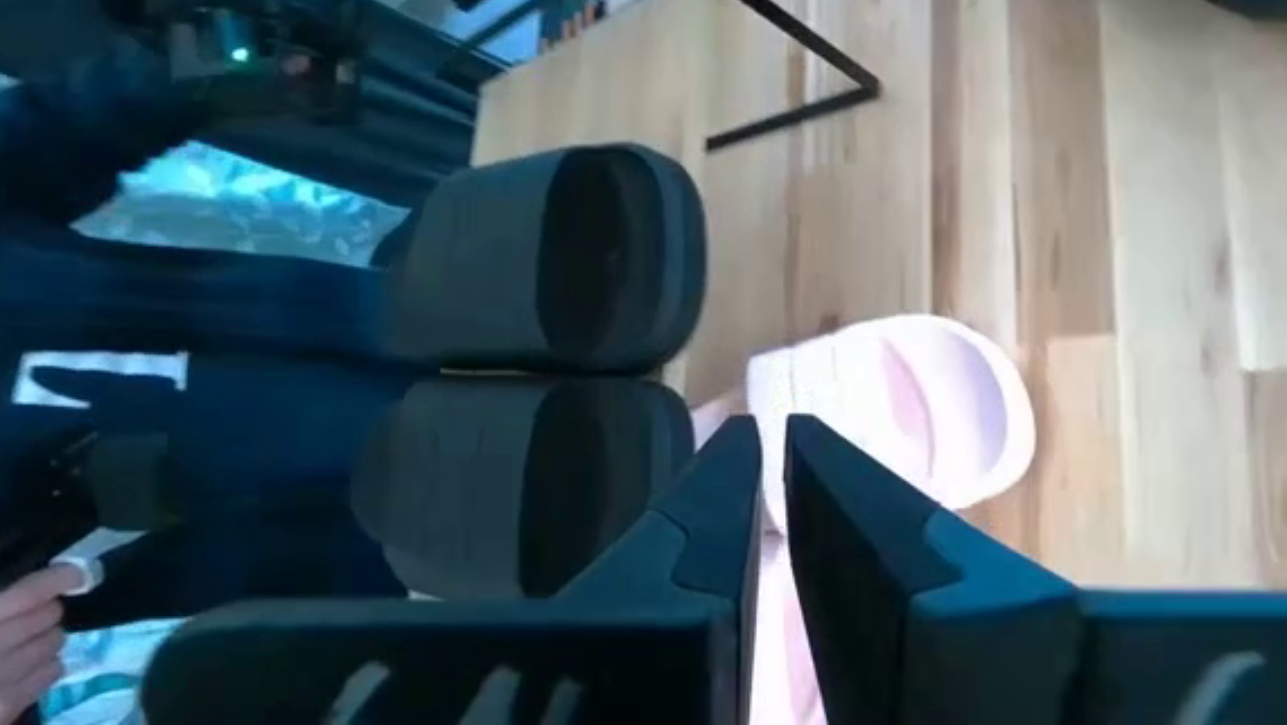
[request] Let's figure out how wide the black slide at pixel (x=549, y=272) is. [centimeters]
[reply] ~9.0 cm
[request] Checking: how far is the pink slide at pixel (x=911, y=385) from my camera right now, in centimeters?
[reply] ~35.2 cm
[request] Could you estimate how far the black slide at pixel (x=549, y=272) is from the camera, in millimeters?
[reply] ~289 mm
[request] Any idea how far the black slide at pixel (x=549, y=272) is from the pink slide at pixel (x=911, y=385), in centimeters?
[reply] ~17.9 cm
